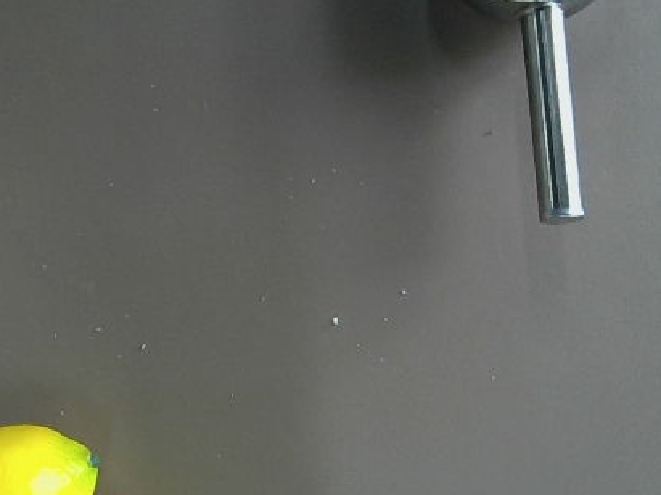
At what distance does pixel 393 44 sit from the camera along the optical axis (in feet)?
1.223

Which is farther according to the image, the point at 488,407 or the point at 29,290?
the point at 29,290

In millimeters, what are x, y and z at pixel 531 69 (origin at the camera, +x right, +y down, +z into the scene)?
(88, -78, 322)

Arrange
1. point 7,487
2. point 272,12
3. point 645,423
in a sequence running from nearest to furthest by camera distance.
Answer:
point 7,487, point 645,423, point 272,12

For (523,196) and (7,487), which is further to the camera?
(523,196)

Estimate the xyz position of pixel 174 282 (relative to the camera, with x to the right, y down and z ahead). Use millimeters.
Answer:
(-78, 18, 380)

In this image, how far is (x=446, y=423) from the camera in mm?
365

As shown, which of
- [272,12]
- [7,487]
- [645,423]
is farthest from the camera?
[272,12]

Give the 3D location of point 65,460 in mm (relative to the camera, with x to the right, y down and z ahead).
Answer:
(-121, 97, 344)

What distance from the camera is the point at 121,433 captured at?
38.0cm

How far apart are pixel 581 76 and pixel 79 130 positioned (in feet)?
0.831

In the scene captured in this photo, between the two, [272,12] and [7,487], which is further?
[272,12]

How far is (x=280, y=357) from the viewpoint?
37.3 centimetres

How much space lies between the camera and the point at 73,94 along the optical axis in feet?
1.271

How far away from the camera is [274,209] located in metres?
0.376

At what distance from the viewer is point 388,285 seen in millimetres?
370

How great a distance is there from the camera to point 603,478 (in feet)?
1.171

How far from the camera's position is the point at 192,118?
381mm

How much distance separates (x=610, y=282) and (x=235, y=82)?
0.212m

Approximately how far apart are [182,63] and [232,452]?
0.649ft

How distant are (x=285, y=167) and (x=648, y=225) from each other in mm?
182

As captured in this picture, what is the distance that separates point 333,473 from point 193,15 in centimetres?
24.1

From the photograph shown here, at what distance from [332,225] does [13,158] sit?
16.6 centimetres
